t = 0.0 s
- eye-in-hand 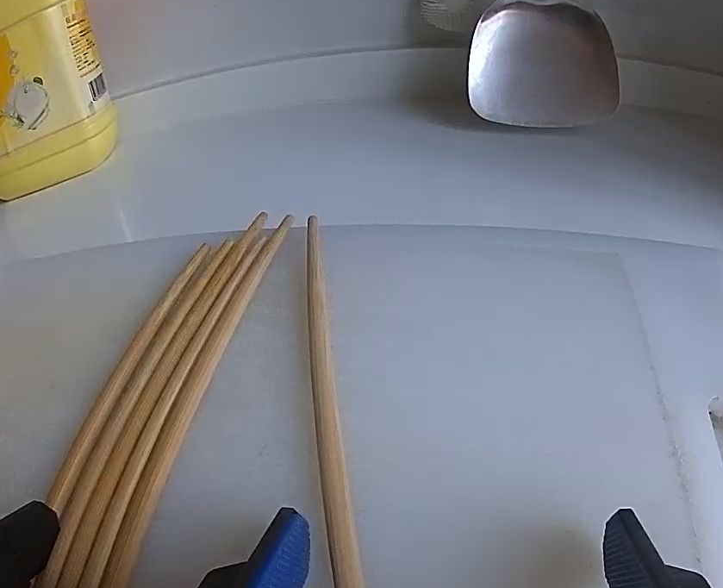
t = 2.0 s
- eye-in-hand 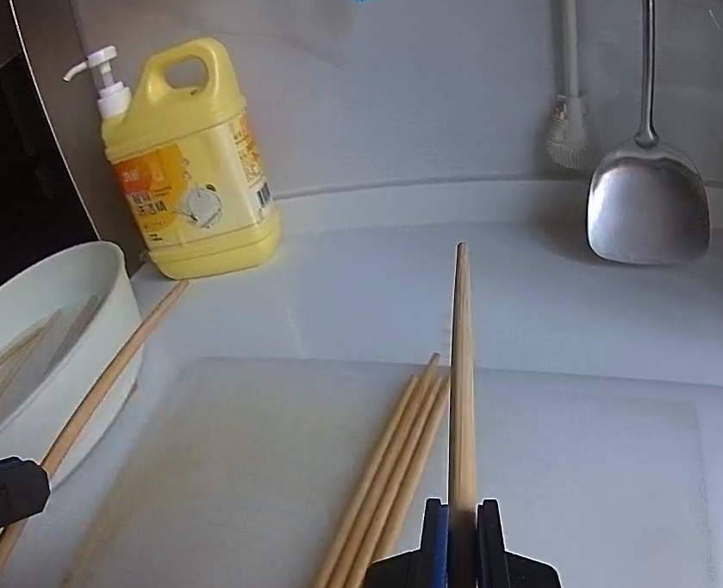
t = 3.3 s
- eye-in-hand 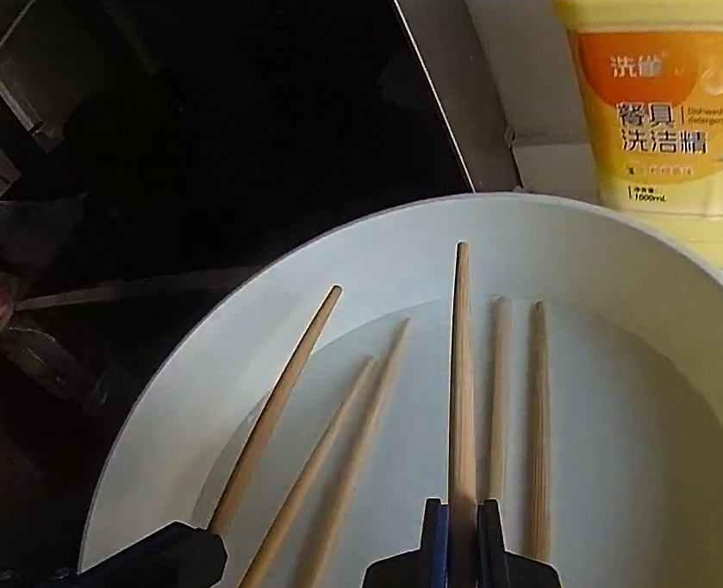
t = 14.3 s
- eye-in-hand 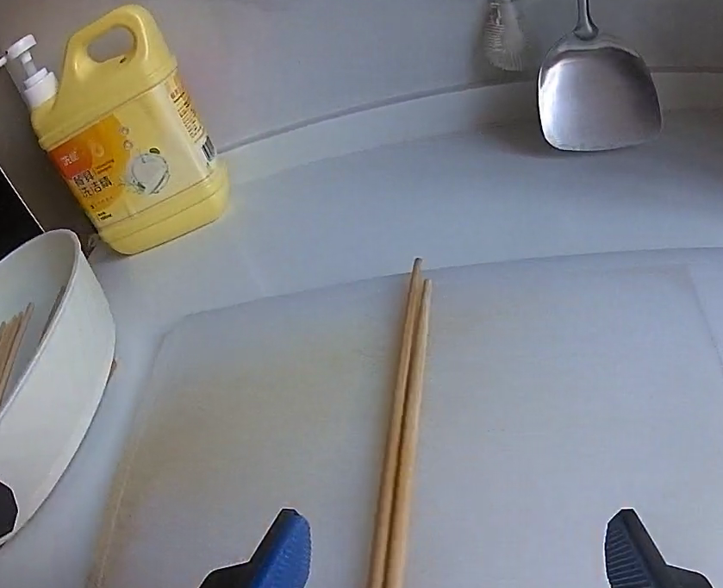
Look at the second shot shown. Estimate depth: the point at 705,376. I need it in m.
0.263m
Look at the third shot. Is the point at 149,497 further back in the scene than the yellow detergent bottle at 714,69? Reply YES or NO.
YES
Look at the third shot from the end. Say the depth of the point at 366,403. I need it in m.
0.298m
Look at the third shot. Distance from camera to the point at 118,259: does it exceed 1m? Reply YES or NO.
NO
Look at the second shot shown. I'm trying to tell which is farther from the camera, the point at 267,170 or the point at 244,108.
the point at 267,170
